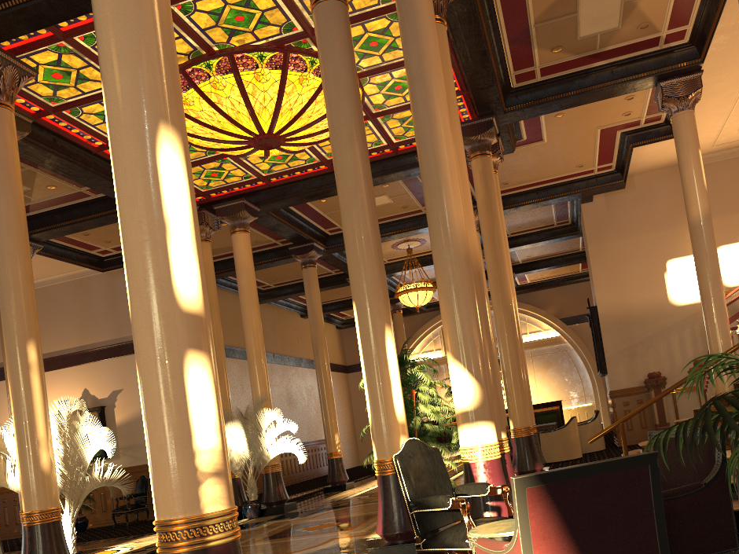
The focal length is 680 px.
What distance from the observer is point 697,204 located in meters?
10.5

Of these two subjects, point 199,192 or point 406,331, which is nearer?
point 199,192

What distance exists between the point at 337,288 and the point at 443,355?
8176mm

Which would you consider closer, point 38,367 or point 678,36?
point 38,367

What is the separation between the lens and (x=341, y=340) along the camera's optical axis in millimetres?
29538

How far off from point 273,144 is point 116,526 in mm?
10040

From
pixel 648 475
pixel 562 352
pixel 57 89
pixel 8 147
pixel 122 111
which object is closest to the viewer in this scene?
pixel 648 475

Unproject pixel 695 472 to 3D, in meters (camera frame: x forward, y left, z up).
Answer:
(3.52, -1.80, -1.06)

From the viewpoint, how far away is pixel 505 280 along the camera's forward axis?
35.9 ft

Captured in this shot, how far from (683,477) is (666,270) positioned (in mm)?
13279

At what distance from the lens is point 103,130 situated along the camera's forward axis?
10.8 metres

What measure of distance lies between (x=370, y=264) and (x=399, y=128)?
6012mm

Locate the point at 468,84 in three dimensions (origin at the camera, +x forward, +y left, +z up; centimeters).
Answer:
(1029, -140, 270)

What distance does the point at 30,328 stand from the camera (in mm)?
7661

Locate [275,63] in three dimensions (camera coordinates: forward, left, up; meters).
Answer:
(9.34, 1.20, 2.64)

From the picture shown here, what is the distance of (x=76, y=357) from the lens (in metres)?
17.3

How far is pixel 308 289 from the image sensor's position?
1653 cm

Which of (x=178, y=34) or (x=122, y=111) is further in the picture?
(x=178, y=34)

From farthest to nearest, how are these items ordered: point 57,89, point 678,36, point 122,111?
point 678,36 > point 57,89 > point 122,111

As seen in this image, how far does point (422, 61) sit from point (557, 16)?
12.1 feet

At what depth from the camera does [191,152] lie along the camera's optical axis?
39.0ft

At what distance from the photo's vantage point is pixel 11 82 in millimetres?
8355

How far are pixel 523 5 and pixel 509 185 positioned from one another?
6.71 meters
